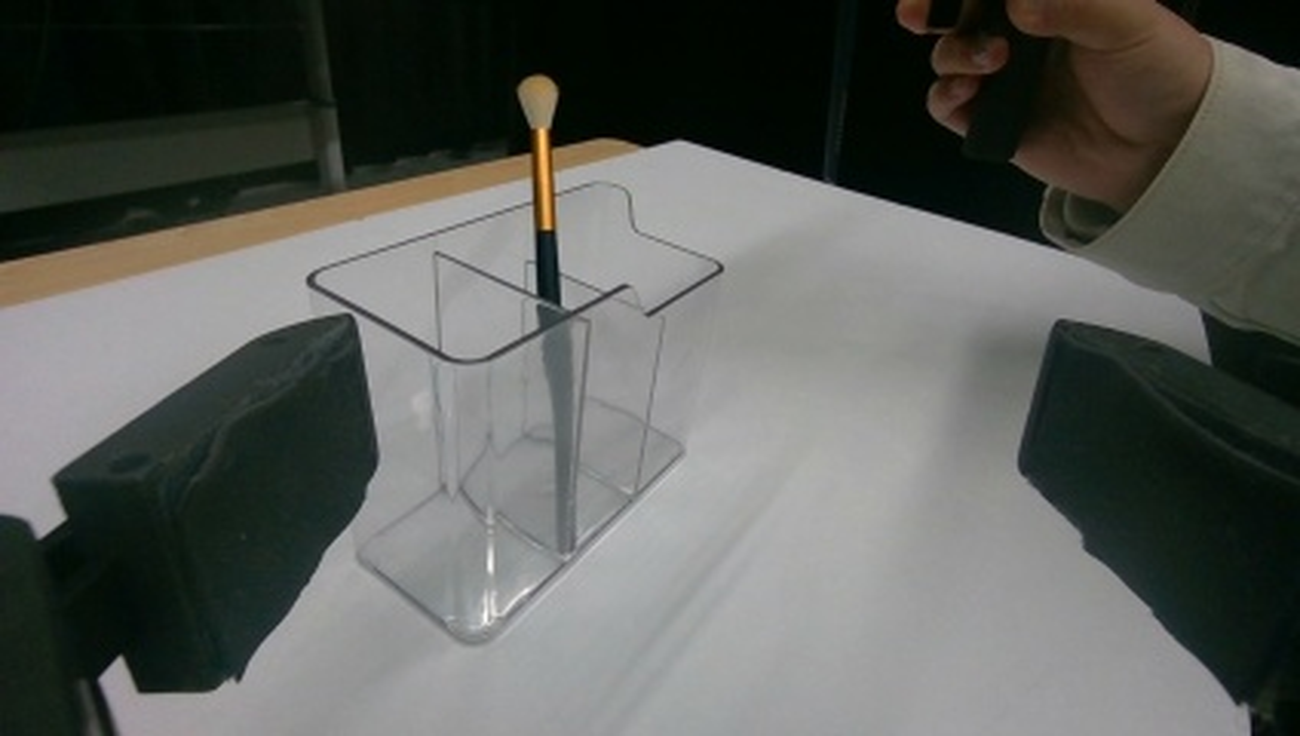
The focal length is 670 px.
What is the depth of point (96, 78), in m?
1.517
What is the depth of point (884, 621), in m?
0.224
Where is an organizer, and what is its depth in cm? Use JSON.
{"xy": [535, 394], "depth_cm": 16.5}
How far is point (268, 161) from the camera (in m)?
1.749
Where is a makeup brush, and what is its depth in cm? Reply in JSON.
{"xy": [538, 93], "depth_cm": 22.2}
